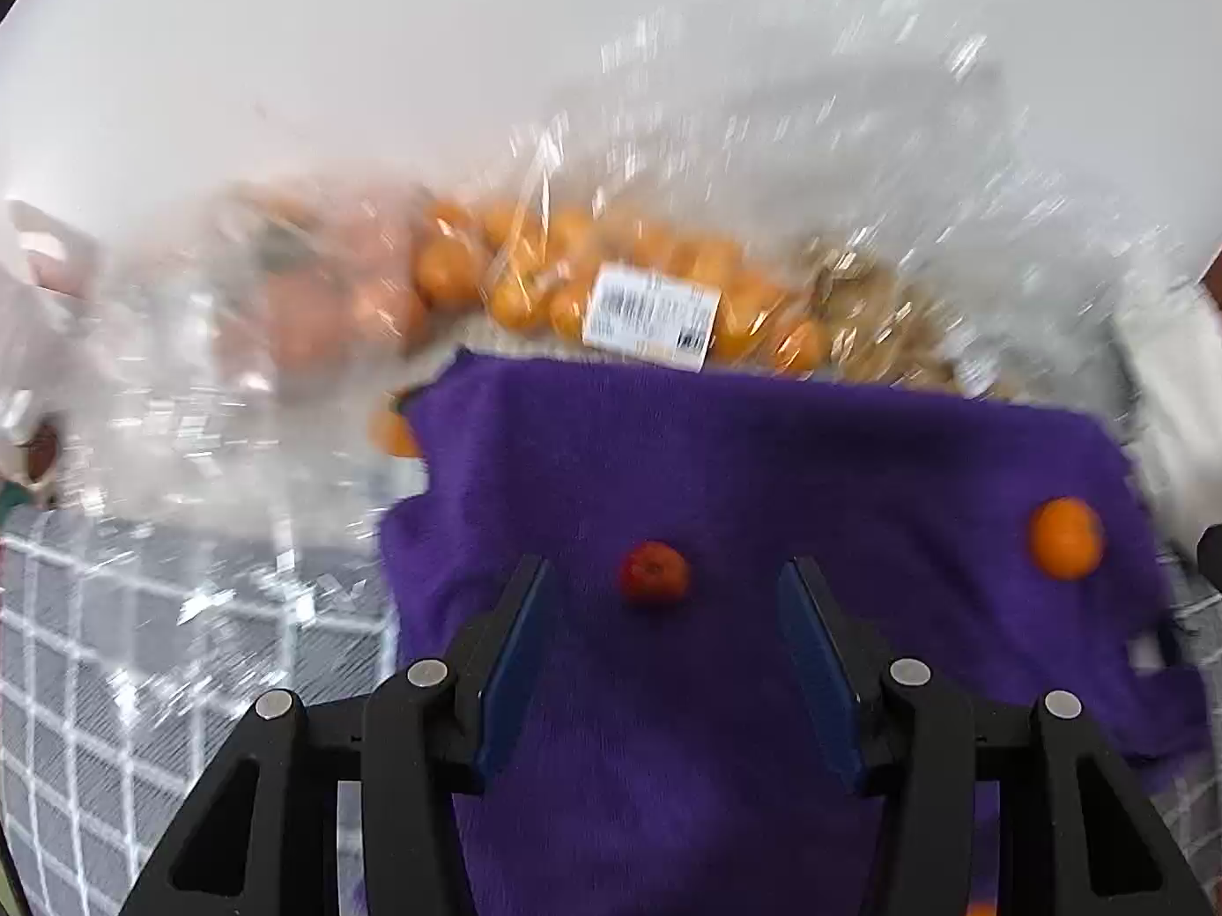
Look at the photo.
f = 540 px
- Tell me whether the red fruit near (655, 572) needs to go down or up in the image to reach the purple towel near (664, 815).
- Down.
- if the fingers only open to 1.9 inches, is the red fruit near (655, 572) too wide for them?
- No.
